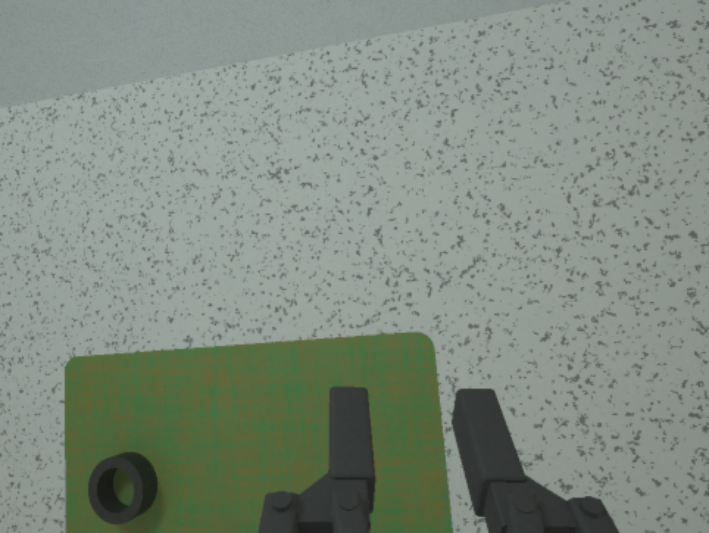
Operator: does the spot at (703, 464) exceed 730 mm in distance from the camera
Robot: no
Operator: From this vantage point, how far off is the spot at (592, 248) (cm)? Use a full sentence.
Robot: The spot at (592, 248) is at a depth of 37.8 cm.
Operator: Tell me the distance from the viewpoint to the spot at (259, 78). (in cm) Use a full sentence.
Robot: In this image, the depth of the spot at (259, 78) is roughly 44.7 cm.
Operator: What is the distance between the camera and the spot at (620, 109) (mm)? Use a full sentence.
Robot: The spot at (620, 109) appears at a camera distance of 382 mm.
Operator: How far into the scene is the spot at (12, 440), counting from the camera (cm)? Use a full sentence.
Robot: Looking through the camera, the spot at (12, 440) is about 46.9 cm away.
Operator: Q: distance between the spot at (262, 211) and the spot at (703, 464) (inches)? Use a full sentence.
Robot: The actual distance between the spot at (262, 211) and the spot at (703, 464) is close to 12.7 in.
